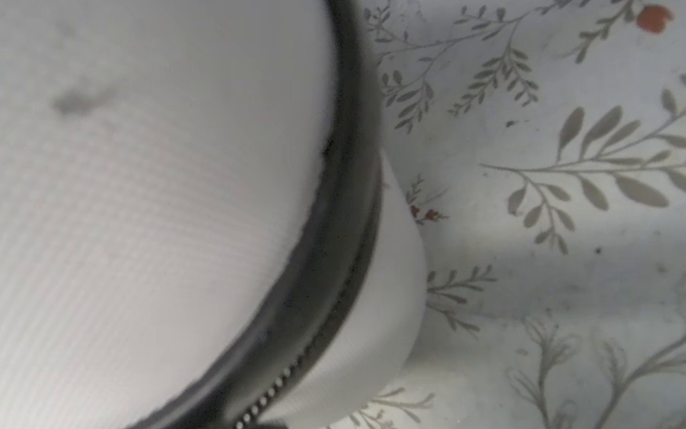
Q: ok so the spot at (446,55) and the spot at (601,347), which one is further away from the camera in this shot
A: The spot at (446,55).
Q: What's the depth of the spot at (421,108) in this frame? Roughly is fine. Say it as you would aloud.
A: One hundred ninety-seven millimetres.
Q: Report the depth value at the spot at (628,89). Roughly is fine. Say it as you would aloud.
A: One hundred seventy millimetres.
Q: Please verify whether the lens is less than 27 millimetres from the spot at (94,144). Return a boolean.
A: False
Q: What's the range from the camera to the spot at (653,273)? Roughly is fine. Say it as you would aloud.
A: One hundred forty-eight millimetres.
